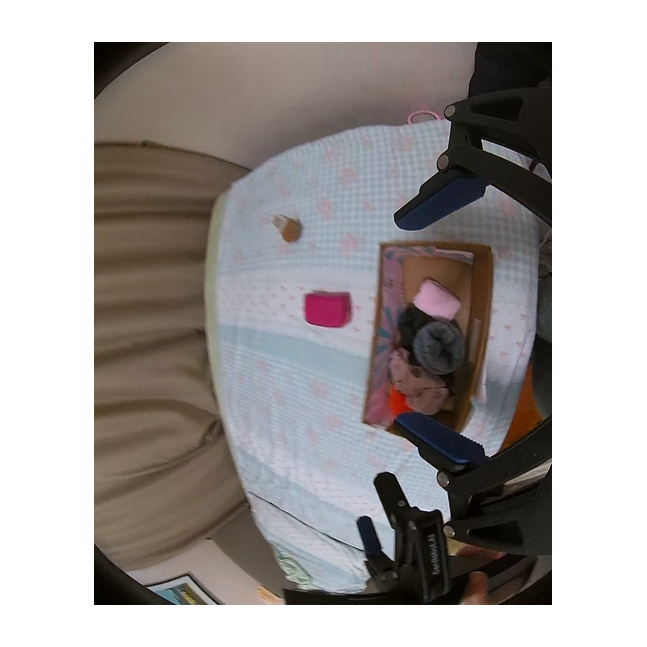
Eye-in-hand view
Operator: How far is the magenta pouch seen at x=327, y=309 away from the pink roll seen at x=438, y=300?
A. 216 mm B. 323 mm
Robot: A
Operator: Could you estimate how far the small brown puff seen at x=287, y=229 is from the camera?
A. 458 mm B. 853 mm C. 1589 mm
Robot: A
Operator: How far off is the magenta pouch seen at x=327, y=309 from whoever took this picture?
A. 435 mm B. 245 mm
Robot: A
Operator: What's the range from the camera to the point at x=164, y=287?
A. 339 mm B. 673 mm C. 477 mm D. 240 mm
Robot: B
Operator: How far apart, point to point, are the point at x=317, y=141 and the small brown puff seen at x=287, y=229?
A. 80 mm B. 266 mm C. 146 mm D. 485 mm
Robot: B
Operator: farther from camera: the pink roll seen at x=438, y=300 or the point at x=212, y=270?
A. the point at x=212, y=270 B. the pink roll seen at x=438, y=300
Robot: A
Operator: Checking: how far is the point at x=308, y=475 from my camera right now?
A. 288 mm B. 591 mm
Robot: B
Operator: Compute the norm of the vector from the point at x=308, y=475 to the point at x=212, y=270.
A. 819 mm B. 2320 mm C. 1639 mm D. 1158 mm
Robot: A
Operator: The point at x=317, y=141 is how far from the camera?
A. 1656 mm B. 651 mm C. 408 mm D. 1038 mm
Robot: C
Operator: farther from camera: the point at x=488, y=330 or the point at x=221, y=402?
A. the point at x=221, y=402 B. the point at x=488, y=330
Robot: A
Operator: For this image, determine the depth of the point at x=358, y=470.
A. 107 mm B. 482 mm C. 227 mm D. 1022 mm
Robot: B
